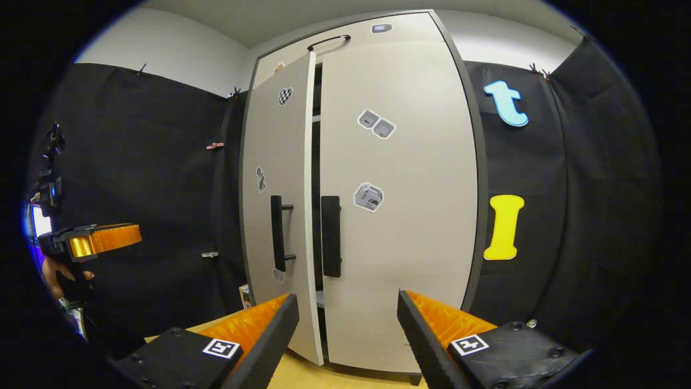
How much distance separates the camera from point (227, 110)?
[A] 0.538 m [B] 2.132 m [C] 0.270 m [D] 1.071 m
[D]
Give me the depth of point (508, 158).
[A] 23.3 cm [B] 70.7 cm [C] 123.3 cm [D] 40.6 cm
[B]
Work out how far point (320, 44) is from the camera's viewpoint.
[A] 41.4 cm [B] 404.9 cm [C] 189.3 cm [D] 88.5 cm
[A]
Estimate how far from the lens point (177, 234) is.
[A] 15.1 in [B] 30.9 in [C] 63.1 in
[B]
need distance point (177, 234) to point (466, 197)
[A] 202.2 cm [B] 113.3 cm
[B]
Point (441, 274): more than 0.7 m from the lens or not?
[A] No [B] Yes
[A]
